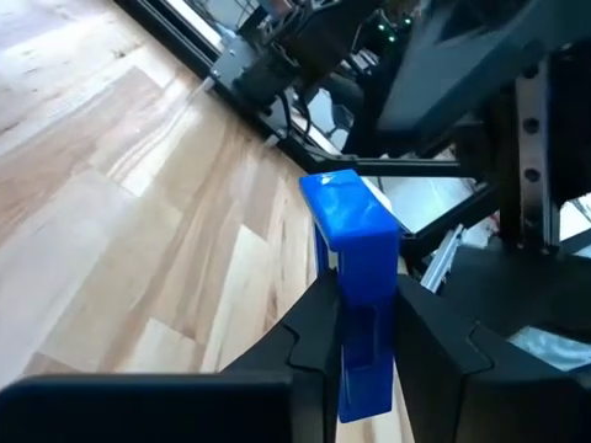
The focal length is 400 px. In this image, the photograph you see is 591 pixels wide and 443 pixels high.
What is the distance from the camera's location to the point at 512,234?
17.2cm

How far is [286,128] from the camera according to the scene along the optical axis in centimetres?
55.5

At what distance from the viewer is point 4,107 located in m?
0.273

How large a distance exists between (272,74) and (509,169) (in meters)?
0.399

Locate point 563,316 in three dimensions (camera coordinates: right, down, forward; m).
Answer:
(0.106, 0.038, 0.149)

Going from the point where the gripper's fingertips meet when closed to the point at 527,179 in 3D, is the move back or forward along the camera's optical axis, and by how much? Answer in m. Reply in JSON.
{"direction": "forward", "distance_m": 0.046}

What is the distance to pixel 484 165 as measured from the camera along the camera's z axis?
171 millimetres

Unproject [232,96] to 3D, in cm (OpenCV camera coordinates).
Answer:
(-7.9, -15.7, 51.0)

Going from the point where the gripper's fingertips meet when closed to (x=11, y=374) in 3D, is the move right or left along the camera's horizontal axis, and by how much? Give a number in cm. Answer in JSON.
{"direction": "left", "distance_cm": 14.6}

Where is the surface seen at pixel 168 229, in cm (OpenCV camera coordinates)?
(-9.7, 0.6, 31.5)

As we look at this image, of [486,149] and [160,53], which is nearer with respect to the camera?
[486,149]

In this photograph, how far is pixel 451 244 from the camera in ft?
2.029

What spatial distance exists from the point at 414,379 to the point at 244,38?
58.9cm

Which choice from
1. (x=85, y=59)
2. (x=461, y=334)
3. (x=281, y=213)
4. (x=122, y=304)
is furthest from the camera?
(x=281, y=213)

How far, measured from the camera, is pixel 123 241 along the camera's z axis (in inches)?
10.91

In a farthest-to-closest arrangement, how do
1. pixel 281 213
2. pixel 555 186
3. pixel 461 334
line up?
pixel 281 213 → pixel 555 186 → pixel 461 334

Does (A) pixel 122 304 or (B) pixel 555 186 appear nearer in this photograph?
(B) pixel 555 186

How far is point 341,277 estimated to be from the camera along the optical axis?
0.089 metres

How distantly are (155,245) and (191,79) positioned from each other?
27.5cm

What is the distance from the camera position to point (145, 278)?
0.895 ft

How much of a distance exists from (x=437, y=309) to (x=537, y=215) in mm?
108

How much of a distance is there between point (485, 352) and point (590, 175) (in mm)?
127

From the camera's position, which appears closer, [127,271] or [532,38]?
[532,38]

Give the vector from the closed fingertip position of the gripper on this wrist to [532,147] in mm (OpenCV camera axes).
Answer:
(73, -49, 39)

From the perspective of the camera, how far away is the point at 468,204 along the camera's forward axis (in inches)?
24.01

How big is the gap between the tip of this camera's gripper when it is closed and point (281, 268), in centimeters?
28.9

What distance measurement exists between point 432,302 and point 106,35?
44.5cm
